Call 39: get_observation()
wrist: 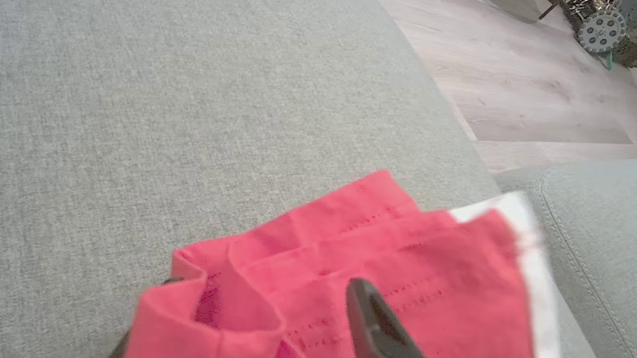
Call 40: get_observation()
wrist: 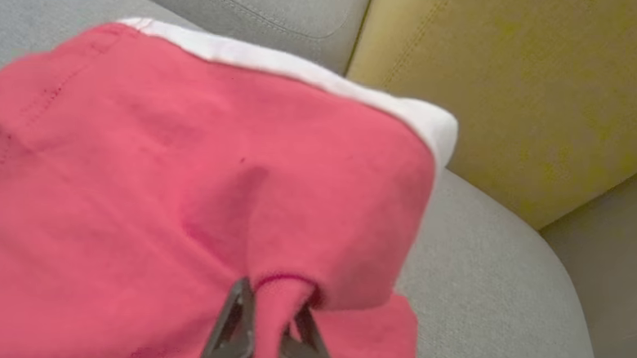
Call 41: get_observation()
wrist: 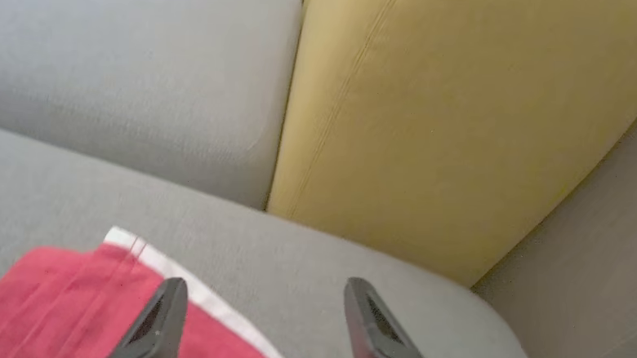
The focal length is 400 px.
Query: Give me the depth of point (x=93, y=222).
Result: Somewhere near 27 cm.
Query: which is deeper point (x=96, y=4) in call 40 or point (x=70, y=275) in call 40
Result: Point (x=96, y=4) in call 40 sits farther back.
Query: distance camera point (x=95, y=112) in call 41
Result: Around 40 cm.
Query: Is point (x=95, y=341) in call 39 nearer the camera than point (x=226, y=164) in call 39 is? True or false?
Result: true
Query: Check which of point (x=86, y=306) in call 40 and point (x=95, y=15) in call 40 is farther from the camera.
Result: Point (x=95, y=15) in call 40, by depth.
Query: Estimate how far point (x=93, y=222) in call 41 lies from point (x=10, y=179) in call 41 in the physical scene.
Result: Around 7 cm.
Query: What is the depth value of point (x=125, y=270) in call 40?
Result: About 14 cm from the camera.
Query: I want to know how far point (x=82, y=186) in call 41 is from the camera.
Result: Estimated at 29 cm.
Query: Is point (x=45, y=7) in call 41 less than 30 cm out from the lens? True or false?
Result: false
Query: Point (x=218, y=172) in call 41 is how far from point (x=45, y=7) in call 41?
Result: Straight line: 33 cm.
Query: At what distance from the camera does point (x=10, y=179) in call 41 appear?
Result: It's 26 cm away.
